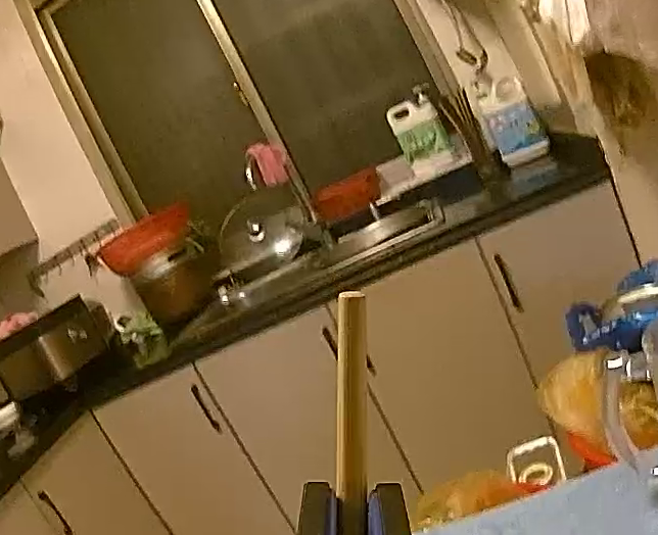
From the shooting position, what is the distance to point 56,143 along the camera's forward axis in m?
1.987

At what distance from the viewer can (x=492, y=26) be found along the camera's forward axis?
171.3cm

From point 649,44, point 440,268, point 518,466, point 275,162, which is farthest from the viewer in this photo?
point 275,162

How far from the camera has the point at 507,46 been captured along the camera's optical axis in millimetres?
1714

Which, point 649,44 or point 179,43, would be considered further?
point 179,43

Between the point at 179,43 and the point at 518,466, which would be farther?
the point at 179,43

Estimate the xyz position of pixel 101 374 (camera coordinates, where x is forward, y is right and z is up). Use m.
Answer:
(1.648, -0.631, -0.285)

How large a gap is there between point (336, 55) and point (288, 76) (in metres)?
0.158

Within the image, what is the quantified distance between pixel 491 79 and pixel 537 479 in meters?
1.187

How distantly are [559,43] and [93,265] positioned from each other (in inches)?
65.95

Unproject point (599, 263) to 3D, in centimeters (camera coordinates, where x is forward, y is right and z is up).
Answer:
(135.6, 61.9, 1.9)

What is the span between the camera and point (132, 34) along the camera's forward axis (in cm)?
189.2

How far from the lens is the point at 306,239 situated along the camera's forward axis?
73.52 inches

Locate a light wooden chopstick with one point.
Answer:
[350, 409]

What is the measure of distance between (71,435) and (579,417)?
1.238 metres

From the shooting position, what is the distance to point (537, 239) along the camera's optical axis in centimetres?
136.5

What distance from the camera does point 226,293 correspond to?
6.194 ft

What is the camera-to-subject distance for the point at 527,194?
1.373 meters
